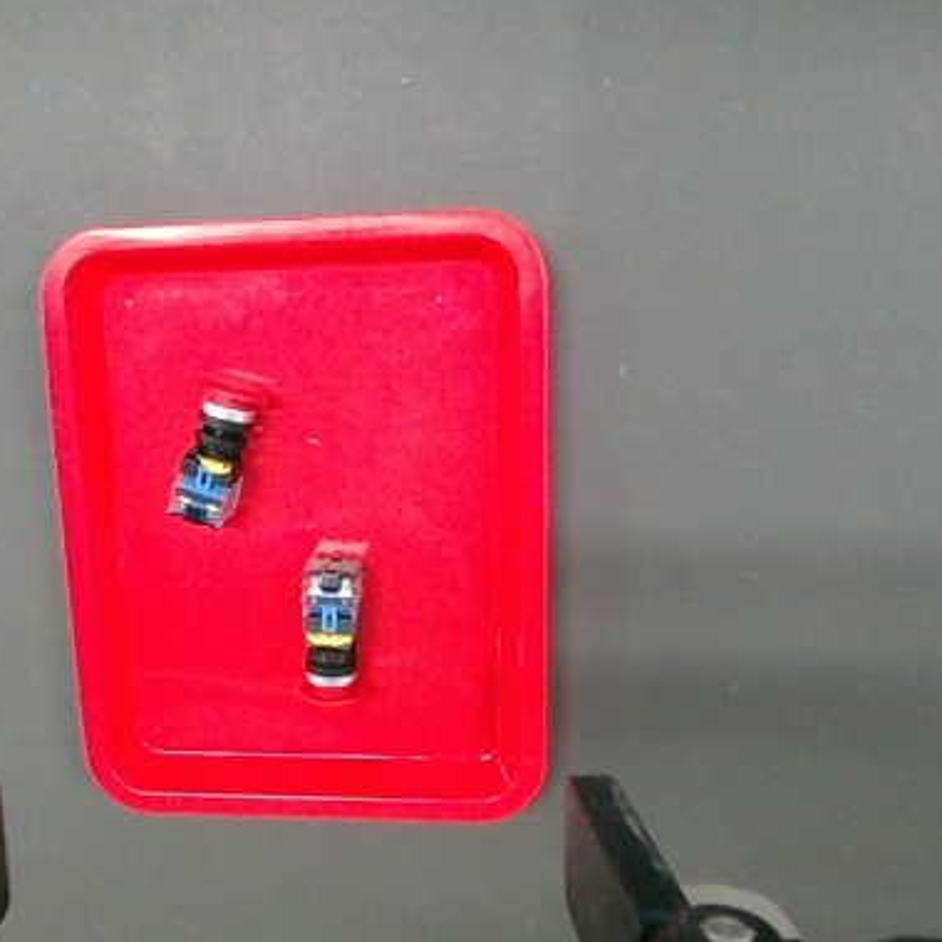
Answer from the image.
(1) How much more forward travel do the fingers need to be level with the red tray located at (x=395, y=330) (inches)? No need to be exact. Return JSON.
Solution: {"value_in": 14}
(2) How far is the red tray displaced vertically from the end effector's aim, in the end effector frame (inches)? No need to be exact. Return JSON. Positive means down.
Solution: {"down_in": -4}
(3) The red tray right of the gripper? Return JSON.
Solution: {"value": true}
